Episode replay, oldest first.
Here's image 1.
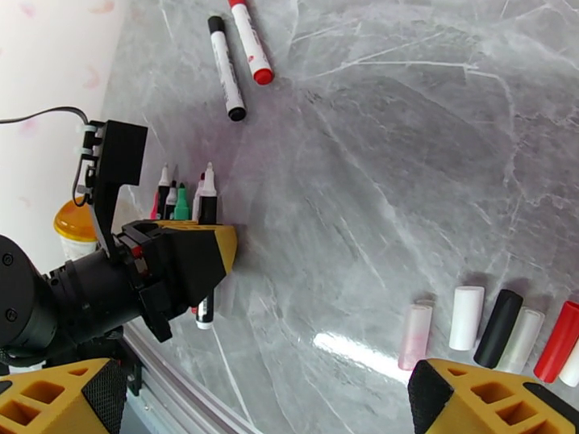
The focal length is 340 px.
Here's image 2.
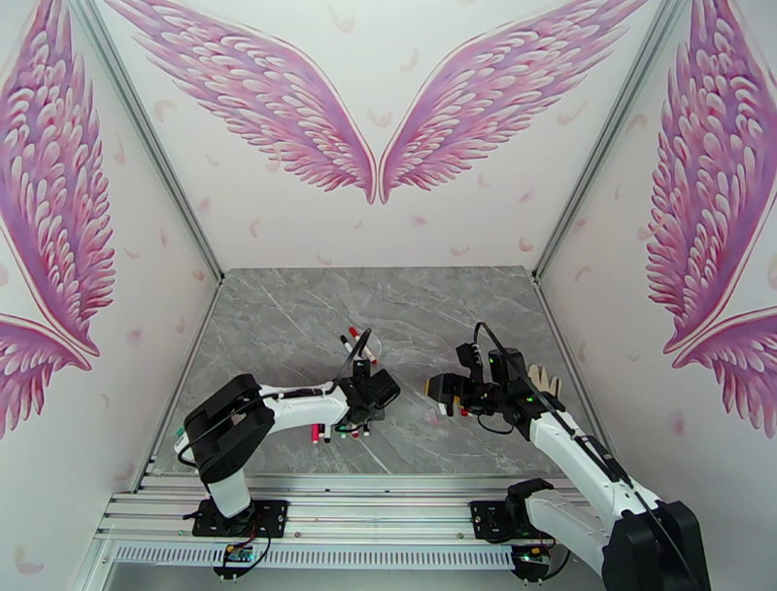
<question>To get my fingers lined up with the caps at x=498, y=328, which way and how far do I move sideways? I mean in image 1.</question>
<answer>10.8 centimetres to the right.</answer>
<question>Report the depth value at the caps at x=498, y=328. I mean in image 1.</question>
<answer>12.5 centimetres.</answer>
